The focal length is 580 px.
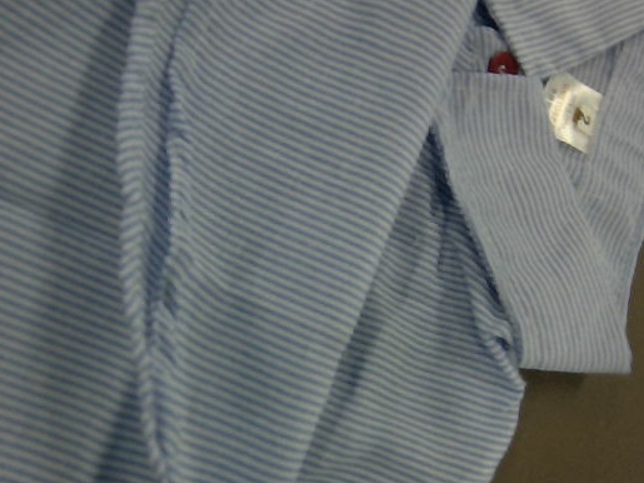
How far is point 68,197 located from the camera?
0.151m

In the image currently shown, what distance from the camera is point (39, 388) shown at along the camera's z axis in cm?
14.3

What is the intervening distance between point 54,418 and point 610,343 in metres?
0.177

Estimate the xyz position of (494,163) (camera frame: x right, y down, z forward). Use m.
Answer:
(0.059, -0.027, 0.200)

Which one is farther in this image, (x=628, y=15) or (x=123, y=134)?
(x=628, y=15)

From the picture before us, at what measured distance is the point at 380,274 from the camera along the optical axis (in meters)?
0.184

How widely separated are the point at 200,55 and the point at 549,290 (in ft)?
0.433

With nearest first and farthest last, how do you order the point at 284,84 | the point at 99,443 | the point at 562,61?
the point at 99,443 → the point at 284,84 → the point at 562,61

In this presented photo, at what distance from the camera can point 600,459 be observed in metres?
0.207

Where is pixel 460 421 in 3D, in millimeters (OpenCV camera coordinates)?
(45, 58, 185)

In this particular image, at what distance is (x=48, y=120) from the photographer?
0.151 m

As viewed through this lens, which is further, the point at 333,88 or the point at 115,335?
the point at 333,88

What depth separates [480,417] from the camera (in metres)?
0.187

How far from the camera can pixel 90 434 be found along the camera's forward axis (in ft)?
0.478

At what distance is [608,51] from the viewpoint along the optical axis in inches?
9.00

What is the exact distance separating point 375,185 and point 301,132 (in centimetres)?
2.6

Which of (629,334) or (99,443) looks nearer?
(99,443)

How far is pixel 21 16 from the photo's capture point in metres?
0.151

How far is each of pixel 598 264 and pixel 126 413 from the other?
0.161 m

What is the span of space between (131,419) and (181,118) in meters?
0.082

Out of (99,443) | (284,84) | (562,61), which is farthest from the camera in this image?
(562,61)

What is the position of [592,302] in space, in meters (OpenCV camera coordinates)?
(0.092, 0.021, 0.198)
